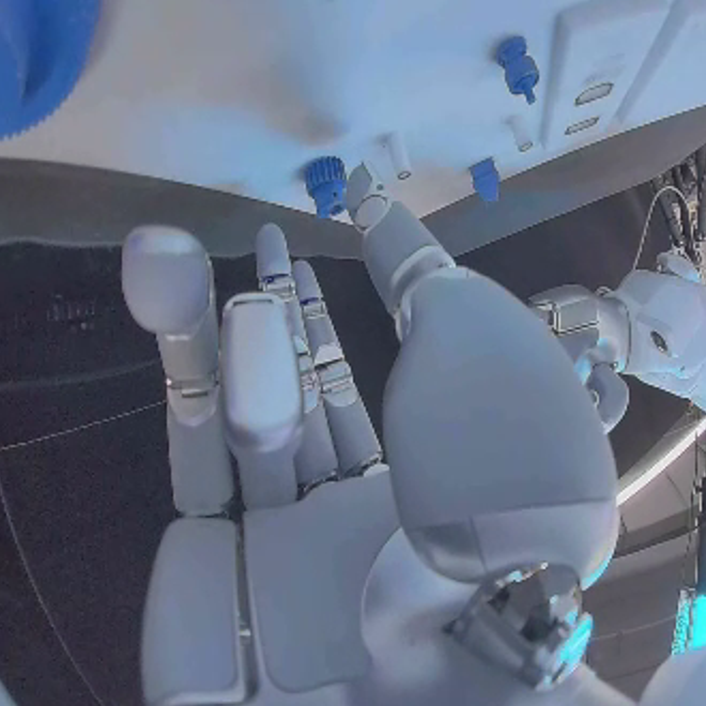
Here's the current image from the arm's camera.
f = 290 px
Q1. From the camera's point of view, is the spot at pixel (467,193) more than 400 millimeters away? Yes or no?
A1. No

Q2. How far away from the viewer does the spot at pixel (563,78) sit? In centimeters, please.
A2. 8.4 centimeters

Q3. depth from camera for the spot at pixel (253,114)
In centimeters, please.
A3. 9.1 centimeters

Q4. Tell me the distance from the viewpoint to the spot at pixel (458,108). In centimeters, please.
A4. 11.4 centimeters

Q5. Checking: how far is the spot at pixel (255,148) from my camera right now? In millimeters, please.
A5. 112 millimeters

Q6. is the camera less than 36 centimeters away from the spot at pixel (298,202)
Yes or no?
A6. Yes

